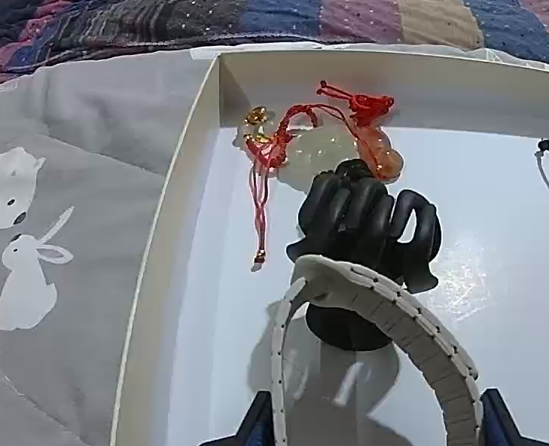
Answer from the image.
camera depth of the point at <480, 322>: 6 in
depth at the point at <48, 276>: 7 in
camera depth of the point at <205, 9>: 37 in
depth reading for the point at <24, 184>: 9 in
range to the point at <207, 317>: 6 in
est. distance the point at <24, 184> to the point at <6, 288>: 3 in
distance camera to the point at <156, 412>: 5 in
distance camera to the point at <6, 288>: 7 in
